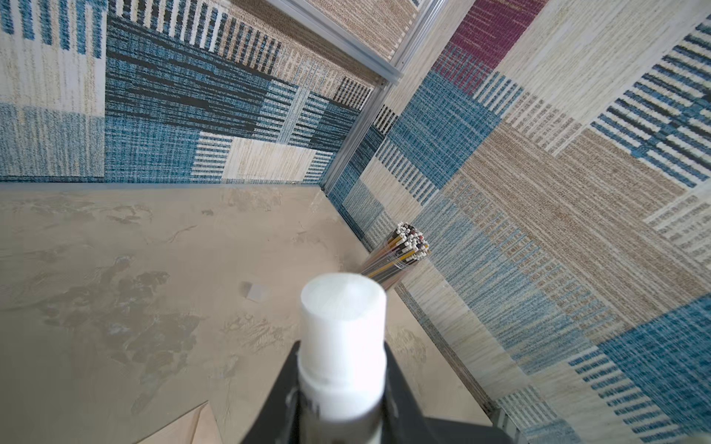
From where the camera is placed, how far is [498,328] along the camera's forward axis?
565 millimetres

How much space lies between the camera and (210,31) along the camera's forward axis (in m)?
0.40

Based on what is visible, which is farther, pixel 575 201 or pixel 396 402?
pixel 575 201

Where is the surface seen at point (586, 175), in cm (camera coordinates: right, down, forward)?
(44.7, -6.6, 45.2)

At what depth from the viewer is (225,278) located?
431mm

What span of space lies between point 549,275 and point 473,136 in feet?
1.03

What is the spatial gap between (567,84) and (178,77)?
695 mm

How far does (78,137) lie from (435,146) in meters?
0.69

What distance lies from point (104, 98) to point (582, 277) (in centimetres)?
86.3

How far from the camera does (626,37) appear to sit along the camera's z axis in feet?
1.34

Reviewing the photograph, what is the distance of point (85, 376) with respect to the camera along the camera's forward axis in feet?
0.88

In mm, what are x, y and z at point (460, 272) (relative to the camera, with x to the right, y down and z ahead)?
(294, 134, 612)

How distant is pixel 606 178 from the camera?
0.44m

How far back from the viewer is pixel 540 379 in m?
0.52

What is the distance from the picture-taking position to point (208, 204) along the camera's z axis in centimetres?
52.2

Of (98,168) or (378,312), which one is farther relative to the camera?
(98,168)

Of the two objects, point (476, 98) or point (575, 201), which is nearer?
point (575, 201)
